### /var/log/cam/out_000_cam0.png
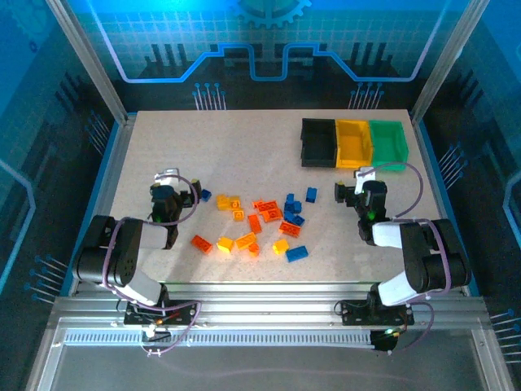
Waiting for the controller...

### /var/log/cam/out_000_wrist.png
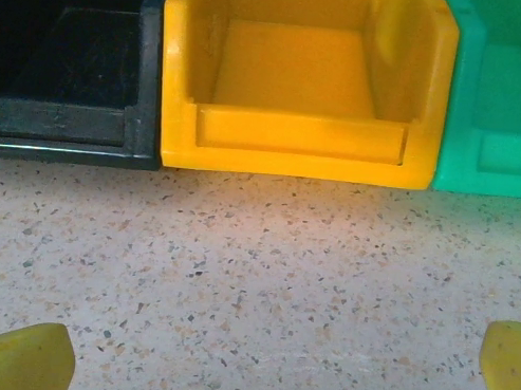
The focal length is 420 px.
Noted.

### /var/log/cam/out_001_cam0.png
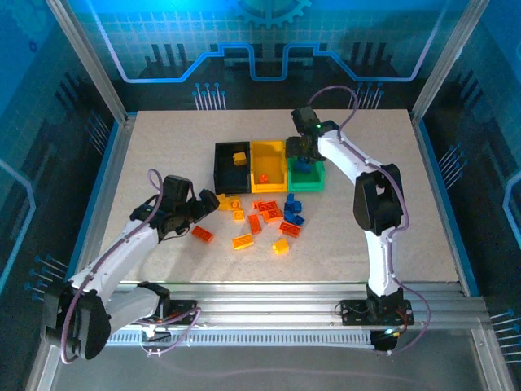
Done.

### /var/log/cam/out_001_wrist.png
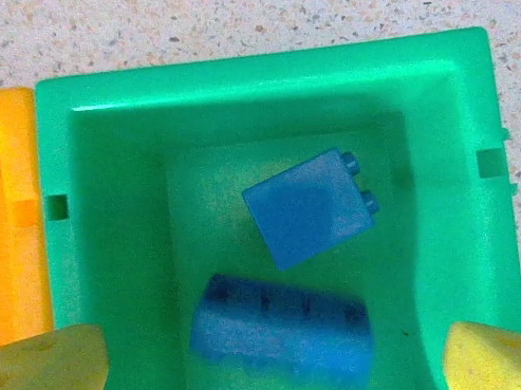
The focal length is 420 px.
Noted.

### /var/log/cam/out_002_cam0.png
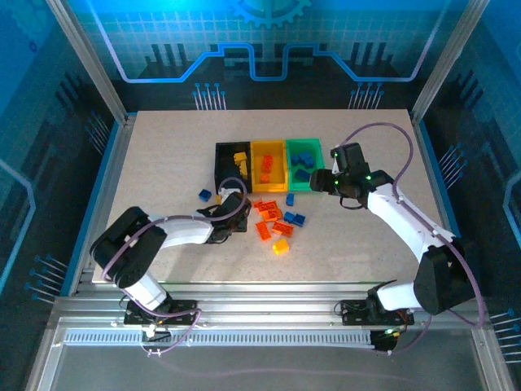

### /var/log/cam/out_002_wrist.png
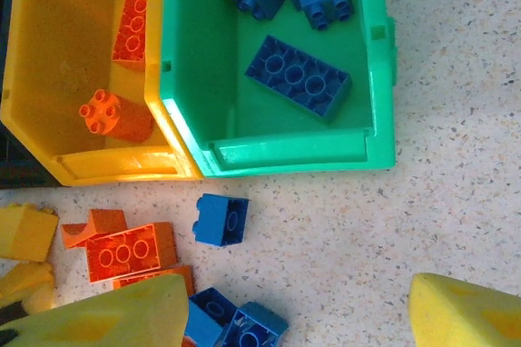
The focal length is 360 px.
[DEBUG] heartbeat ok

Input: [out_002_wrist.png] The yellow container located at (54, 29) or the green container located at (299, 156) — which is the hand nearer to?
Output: The green container, it's closer.
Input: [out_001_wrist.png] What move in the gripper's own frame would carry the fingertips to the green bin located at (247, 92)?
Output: That's 0.3 inches left, 1.9 inches up and 1.6 inches forward.
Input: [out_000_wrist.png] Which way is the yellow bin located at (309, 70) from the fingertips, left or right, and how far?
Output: 1.0 inches right, roughly.
